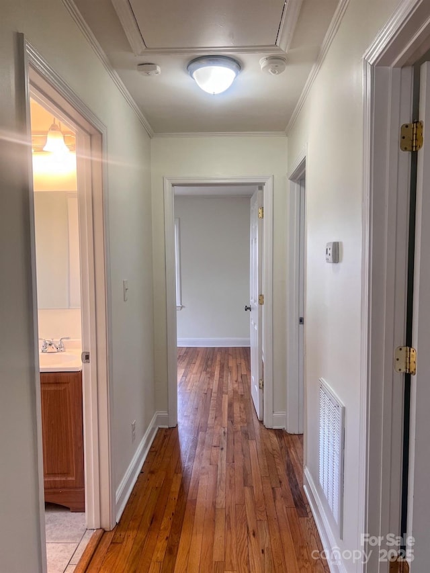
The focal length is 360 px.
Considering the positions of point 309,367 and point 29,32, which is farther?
point 309,367

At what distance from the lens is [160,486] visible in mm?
2291

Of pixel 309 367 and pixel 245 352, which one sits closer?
pixel 309 367

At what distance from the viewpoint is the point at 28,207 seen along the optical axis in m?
1.13

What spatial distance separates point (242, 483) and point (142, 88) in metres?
2.56

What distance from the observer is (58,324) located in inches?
97.7

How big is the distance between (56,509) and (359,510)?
5.53 feet

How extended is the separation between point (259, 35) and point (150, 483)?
8.56 feet

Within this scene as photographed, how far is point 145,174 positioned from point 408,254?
6.88 feet

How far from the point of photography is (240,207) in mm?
5777

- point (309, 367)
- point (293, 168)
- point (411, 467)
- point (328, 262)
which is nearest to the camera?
point (411, 467)

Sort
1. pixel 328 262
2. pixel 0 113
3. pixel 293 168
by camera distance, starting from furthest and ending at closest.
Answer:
pixel 293 168 → pixel 328 262 → pixel 0 113

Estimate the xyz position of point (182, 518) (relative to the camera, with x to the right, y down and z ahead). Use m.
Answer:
(-0.18, 1.29, 2.00)

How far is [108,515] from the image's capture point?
1.89 metres

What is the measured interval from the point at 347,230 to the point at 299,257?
1.42m

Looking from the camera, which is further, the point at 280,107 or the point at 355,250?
the point at 280,107

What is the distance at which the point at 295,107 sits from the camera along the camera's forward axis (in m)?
2.46

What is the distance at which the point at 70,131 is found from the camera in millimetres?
2391

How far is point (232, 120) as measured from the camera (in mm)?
2689

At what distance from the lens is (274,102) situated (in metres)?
2.39

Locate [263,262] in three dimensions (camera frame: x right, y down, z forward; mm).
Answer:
(412, -199, 3033)

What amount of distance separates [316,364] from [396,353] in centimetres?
78

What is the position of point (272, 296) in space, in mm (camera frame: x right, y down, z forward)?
(479, 84, 2994)
